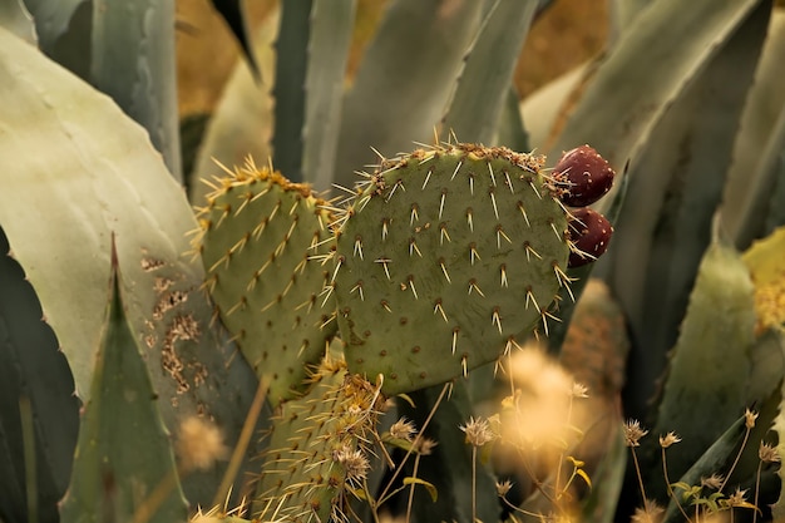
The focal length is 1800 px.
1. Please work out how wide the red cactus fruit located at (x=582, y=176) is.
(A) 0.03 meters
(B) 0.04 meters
B
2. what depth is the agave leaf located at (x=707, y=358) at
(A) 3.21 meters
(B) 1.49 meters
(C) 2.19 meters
B
